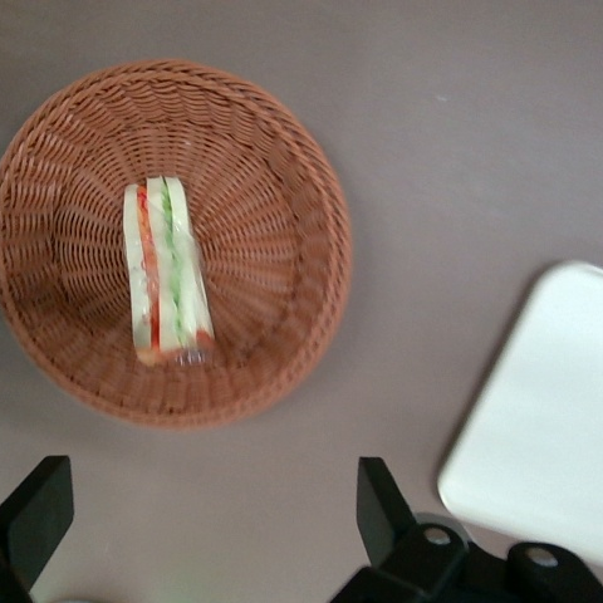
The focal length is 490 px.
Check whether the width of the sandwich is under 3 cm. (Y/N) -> N
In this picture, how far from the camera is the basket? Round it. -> 38 cm
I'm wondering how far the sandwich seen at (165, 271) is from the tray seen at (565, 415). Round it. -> 39 cm
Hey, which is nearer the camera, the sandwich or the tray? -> the sandwich
